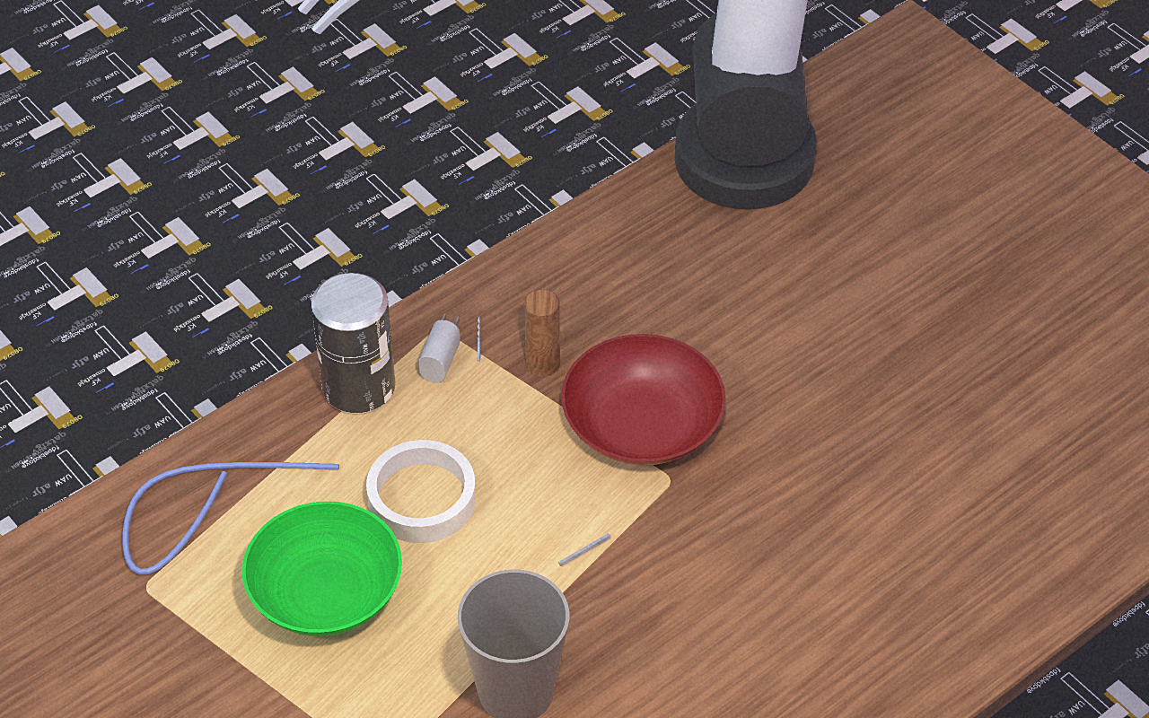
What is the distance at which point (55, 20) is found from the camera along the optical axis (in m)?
3.632

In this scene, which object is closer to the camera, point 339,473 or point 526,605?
point 526,605

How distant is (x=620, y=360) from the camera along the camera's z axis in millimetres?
2141

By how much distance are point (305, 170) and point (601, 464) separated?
1.444m

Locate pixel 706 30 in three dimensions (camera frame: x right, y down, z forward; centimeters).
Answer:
(12.6, -31.2, 225.7)

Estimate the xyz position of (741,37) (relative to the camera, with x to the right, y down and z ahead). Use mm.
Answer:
(152, -292, 2160)

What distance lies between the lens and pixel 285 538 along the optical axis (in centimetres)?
201.3

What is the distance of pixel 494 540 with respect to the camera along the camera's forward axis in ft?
6.680

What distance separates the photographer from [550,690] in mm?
1905

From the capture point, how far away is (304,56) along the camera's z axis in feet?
11.742

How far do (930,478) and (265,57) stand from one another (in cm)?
177.6

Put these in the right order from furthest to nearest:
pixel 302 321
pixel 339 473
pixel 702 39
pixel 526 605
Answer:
pixel 302 321
pixel 702 39
pixel 339 473
pixel 526 605

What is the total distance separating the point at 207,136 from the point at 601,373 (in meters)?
1.486

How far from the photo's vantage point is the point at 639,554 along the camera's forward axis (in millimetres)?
2029

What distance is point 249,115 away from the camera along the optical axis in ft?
11.477

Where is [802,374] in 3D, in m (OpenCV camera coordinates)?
(0.206, 0.014, 2.157)

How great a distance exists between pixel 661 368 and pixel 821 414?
150mm

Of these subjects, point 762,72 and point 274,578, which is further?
point 762,72

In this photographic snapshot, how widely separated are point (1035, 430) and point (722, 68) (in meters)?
0.439

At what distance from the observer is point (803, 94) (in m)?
2.211

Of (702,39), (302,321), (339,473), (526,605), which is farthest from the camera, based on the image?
(302,321)

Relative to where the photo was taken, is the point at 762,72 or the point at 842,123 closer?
the point at 762,72

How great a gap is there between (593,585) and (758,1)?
1.784 ft
